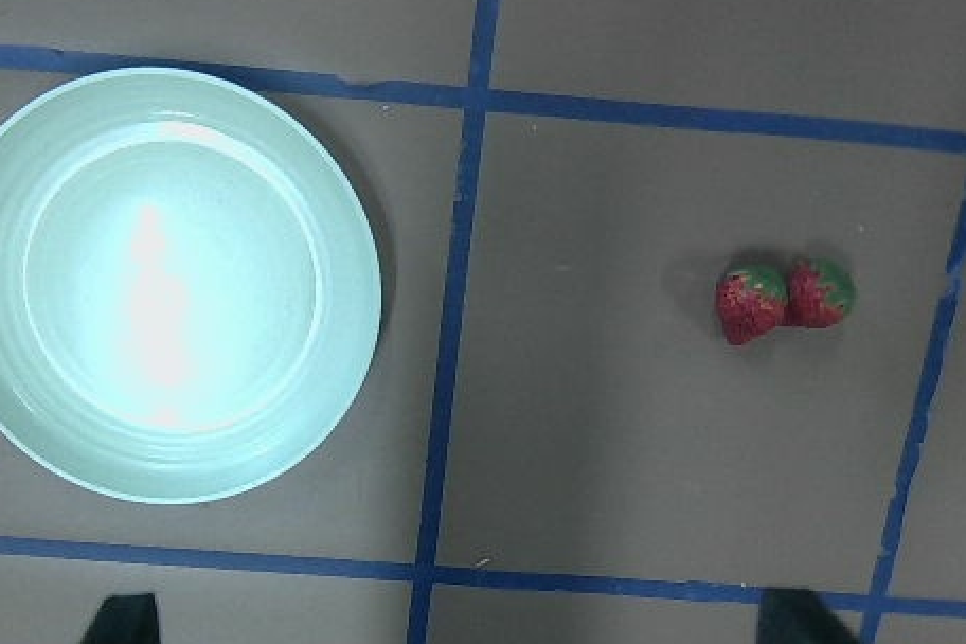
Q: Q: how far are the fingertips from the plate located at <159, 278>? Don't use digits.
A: Thirty-three centimetres
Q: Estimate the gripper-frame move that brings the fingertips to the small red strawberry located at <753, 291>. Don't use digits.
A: Right by fifteen centimetres / up by one centimetre / forward by thirty centimetres
